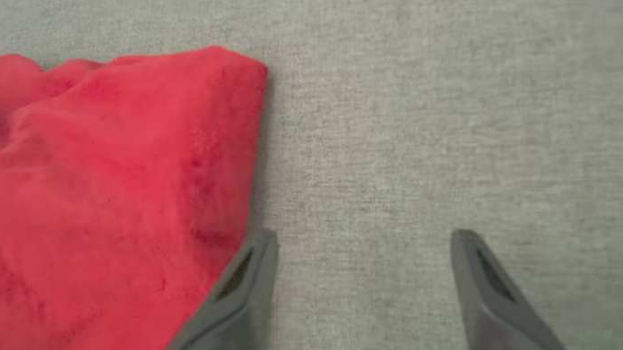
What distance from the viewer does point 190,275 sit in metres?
0.147

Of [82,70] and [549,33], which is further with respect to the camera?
[82,70]

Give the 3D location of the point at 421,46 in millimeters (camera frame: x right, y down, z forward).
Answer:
(40, -46, 158)

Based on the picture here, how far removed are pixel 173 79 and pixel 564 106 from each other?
13.6 cm

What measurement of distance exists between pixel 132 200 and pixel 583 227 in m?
0.148

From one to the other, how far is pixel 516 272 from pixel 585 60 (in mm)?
72

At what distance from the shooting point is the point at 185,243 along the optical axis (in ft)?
0.482

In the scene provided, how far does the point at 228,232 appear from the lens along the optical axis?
0.156m

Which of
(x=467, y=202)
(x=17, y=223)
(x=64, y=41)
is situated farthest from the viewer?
(x=64, y=41)

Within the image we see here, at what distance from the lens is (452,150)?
14.4 centimetres

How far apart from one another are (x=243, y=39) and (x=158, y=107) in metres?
0.049

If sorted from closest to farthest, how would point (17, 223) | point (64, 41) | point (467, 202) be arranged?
point (467, 202)
point (17, 223)
point (64, 41)

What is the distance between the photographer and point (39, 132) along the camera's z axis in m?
0.182

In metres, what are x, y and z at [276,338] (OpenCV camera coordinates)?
(-0.013, 0.059, 0.155)

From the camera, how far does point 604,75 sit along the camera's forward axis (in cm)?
13.1

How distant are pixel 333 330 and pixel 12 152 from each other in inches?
5.46

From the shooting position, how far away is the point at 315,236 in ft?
0.514

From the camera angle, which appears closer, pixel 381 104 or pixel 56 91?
pixel 381 104

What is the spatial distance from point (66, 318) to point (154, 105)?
0.277 ft

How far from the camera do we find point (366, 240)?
0.149 meters

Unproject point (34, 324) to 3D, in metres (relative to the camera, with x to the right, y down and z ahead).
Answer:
(-0.102, 0.056, 0.166)

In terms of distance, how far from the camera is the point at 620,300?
0.372 feet

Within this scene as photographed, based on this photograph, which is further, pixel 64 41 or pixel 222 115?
pixel 64 41
